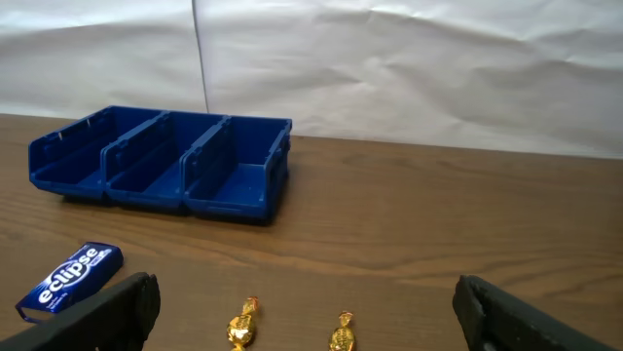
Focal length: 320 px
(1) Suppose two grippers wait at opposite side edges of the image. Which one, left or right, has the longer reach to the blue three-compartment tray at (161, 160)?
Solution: right
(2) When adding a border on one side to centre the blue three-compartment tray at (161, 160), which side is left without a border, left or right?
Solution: right
